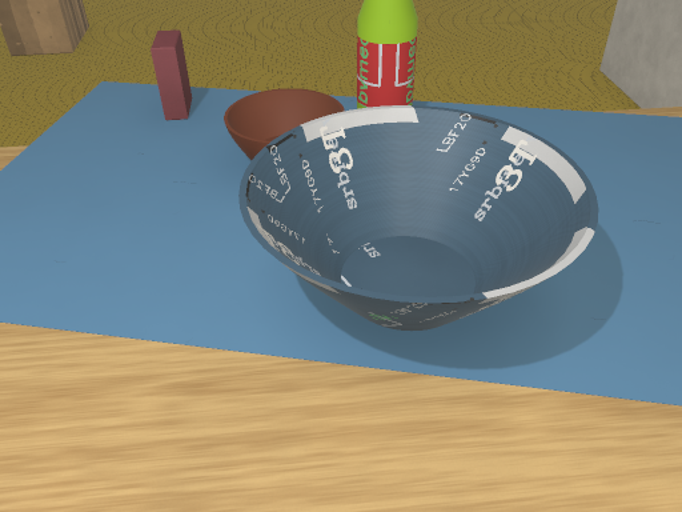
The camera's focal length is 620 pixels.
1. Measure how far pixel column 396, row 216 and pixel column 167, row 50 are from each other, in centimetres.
22.1cm
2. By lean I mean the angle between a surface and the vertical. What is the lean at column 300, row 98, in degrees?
19 degrees
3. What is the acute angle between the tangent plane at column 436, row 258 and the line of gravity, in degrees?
90 degrees
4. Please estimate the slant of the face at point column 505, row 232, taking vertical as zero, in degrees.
37 degrees
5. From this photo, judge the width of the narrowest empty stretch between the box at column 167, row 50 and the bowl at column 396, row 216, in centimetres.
16.6cm
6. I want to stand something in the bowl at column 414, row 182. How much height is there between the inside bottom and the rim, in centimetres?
5.8cm
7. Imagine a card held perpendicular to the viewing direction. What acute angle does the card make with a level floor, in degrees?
51 degrees
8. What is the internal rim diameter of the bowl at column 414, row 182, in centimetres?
15.6cm
